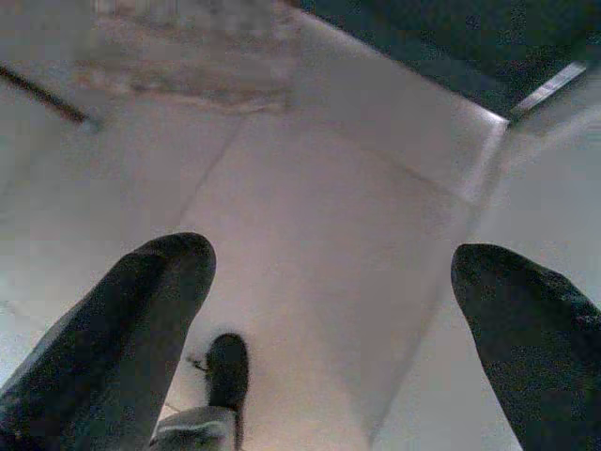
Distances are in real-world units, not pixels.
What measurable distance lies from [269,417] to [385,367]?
20.4 cm

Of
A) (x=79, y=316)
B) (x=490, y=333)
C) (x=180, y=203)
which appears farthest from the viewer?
(x=180, y=203)

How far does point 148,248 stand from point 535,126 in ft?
2.30

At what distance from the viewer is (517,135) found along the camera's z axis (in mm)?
659

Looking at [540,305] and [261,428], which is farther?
[261,428]

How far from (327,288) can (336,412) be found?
196 mm

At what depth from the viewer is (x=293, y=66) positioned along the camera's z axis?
724 millimetres

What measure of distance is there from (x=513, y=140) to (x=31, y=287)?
0.87 metres

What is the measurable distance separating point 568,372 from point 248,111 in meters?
0.70

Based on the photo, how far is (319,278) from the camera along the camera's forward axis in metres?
0.65

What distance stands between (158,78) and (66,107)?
0.567 feet

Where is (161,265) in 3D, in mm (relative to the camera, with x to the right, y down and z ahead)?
(-27, 9, 74)

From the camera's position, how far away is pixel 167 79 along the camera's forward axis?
0.70 metres

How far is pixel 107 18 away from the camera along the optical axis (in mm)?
712

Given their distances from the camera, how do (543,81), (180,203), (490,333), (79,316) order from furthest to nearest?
(180,203)
(543,81)
(490,333)
(79,316)

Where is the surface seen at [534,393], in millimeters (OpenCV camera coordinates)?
(44, 33, 71)

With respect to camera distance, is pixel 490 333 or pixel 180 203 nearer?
pixel 490 333

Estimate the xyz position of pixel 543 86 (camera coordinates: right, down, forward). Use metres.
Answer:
(0.364, -0.196, 0.563)

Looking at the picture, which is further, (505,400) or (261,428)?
(261,428)

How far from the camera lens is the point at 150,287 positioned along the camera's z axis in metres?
0.07

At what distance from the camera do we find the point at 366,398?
606 millimetres

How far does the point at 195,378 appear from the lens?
2.011ft

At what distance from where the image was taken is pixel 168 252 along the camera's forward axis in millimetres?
80
